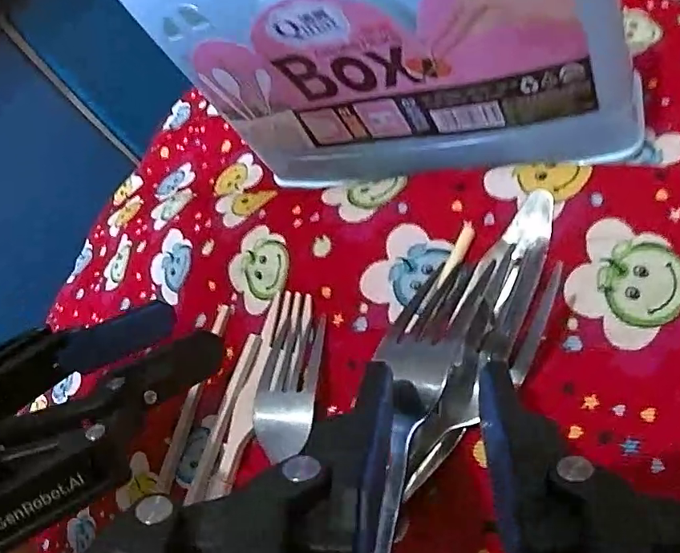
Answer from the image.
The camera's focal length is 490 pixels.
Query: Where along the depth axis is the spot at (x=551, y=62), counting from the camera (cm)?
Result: approx. 13.7 cm
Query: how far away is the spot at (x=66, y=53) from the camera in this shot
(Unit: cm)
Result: approx. 51.9 cm
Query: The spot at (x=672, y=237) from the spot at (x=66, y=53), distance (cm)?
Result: approx. 66.6 cm
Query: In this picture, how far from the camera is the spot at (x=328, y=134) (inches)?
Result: approx. 8.1 in
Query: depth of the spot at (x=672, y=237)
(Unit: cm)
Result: approx. 12.2 cm
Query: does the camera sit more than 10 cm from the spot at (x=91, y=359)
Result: yes
